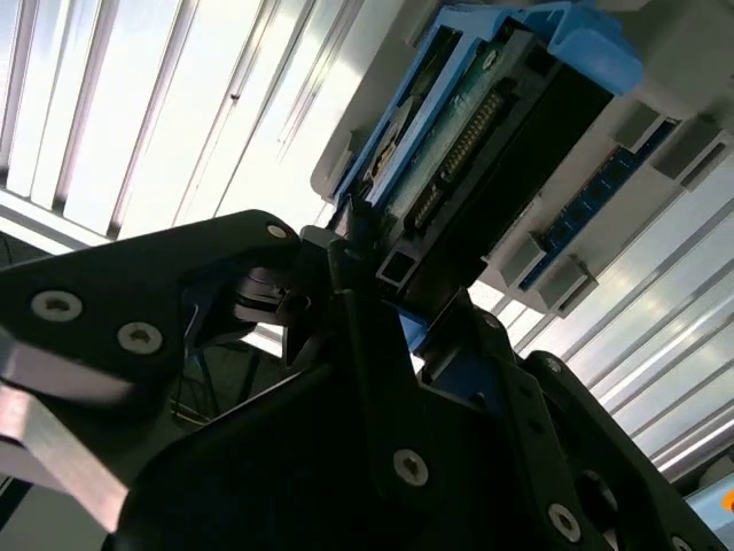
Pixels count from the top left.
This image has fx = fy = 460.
Along the camera's viewing axis, the spot at pixel (677,212) is 0.310 m out.
Relative to the camera, the spot at pixel (535,79) sits at a depth of 0.096 m.
Depth comparison of the spot at pixel (213,134) and the spot at pixel (661,395): the farther is the spot at pixel (661,395).
Taking depth into account, the spot at pixel (217,278) and the spot at pixel (535,79) are 0.078 m apart.
Measured from the camera, the spot at pixel (398,32) sits behind the spot at pixel (142,248) by 0.170 m.
The range from the camera to the spot at pixel (217,278) is 0.092 m.
distance from the spot at pixel (398,32) to the spot at pixel (213,134) is roughly 0.131 m
The direct distance between the spot at pixel (142,248) and the spot at pixel (677,212) works out to 0.343 m.
